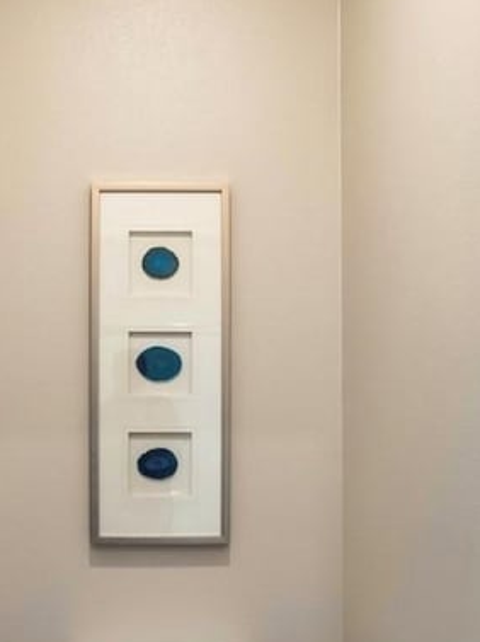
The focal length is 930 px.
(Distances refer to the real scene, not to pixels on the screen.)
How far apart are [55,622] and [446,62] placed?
1477 mm

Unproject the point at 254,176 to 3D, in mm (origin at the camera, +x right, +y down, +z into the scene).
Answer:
(31, -347, 2356)

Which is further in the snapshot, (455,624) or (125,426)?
(125,426)

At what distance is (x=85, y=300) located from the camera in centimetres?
227

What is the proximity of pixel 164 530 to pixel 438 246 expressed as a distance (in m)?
0.99

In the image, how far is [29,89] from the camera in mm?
2308

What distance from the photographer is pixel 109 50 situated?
234 cm

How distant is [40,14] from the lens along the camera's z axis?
2.33 metres

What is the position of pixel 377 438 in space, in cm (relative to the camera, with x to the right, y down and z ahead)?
(29, 25, 198)

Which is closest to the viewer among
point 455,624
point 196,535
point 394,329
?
point 455,624

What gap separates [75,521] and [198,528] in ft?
0.98

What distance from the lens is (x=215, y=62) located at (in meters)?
2.37

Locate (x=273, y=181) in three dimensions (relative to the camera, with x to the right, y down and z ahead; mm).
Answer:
(77, -335, 2362)

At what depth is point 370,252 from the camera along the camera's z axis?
6.81 feet

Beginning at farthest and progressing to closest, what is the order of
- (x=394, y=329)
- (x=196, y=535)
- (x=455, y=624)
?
(x=196, y=535)
(x=394, y=329)
(x=455, y=624)

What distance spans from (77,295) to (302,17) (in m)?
0.87

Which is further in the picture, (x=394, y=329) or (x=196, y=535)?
(x=196, y=535)

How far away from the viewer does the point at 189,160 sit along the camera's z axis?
7.67 ft

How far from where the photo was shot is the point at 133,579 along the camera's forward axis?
7.18 ft

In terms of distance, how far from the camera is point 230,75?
2.37 m

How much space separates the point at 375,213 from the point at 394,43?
331 millimetres

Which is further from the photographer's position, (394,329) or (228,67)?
(228,67)

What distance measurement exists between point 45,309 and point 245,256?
0.51 meters
